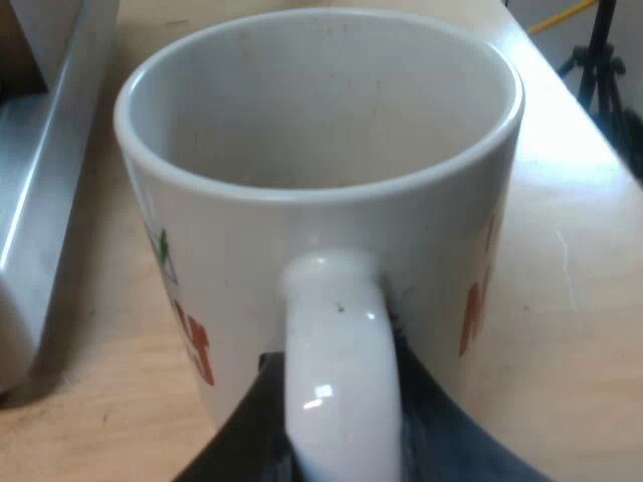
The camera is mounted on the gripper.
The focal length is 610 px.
[INFO] estimated depth of the spot at pixel (381, 339) (cm): 9
[INFO] the spot at pixel (251, 131) camera range (cm): 16
[INFO] depth reading for the spot at pixel (341, 167) (cm): 17
